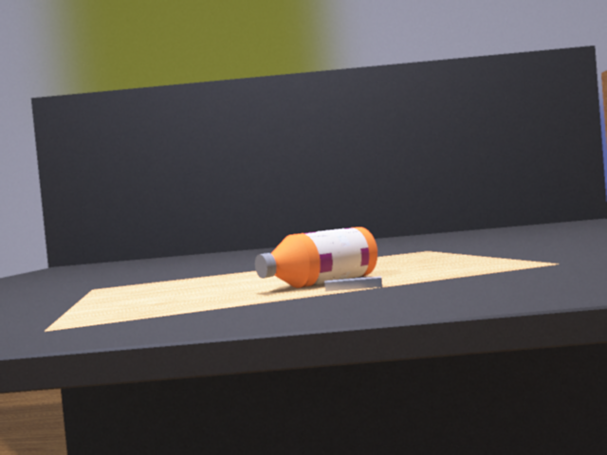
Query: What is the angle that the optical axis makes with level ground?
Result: ~1°
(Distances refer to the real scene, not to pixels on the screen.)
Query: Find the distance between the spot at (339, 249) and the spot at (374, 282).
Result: ~75 millimetres
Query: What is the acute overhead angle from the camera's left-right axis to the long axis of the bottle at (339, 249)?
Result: ~34°
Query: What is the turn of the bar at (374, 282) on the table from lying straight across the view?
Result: ~2°
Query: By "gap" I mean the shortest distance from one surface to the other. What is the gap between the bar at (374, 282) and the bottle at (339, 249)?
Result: ~24 millimetres
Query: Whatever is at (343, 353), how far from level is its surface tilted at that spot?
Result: ~90°
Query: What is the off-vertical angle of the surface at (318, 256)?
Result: ~9°
